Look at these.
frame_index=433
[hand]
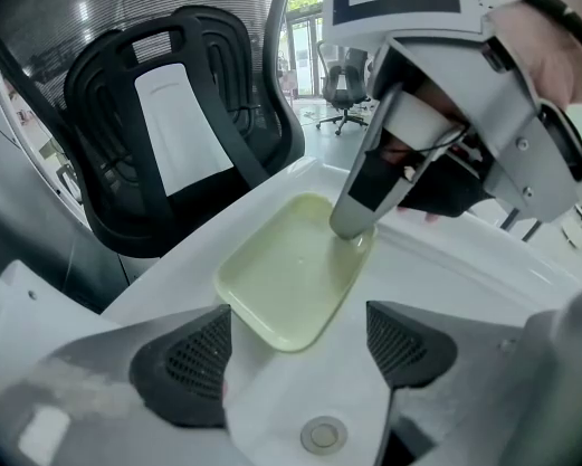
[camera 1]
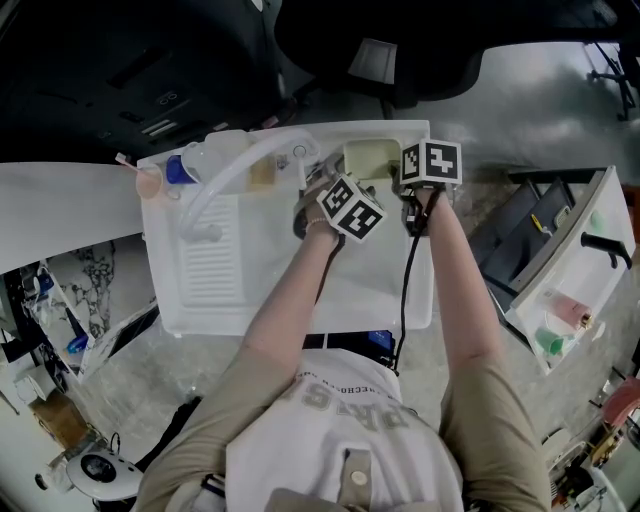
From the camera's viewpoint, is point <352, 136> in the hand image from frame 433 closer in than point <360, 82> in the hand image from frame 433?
Nope
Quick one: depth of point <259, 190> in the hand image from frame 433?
6.5 in
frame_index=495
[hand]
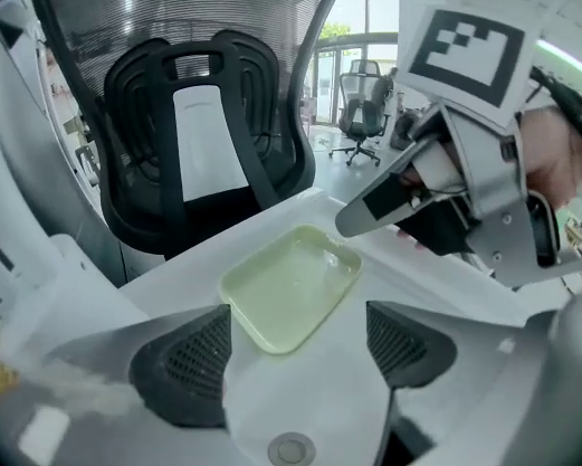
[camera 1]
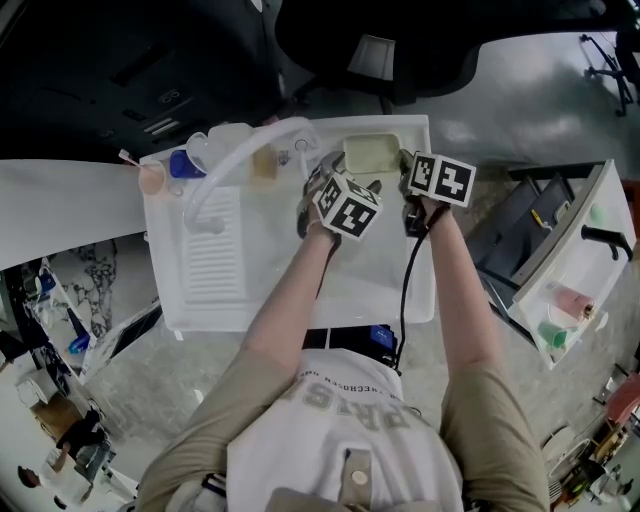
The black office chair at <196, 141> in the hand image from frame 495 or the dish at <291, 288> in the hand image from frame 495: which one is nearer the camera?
The dish
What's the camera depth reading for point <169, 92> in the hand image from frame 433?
5.2 in
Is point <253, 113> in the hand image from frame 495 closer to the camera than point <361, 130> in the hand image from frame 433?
Yep
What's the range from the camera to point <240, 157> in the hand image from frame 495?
9.3 in
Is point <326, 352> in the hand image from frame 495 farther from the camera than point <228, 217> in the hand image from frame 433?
Nope
